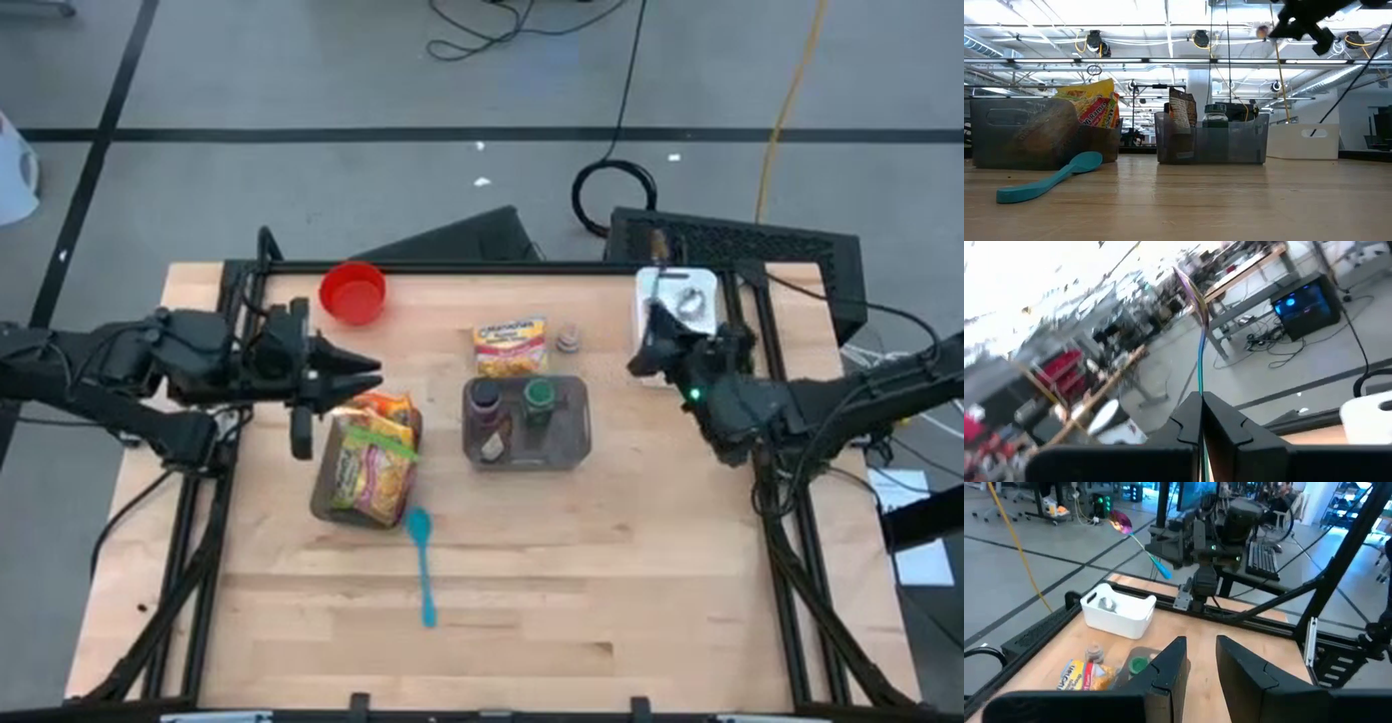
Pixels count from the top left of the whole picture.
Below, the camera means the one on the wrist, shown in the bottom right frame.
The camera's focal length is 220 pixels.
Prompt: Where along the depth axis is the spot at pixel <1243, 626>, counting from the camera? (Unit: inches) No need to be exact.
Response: 30

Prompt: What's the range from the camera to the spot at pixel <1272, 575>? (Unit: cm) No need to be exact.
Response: 95

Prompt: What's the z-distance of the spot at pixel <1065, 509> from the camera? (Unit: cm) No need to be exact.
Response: 400

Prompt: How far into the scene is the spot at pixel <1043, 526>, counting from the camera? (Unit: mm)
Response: 3683

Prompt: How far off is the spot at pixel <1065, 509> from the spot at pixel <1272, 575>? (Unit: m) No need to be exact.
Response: 4.30

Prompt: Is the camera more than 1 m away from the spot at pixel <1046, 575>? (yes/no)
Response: Yes

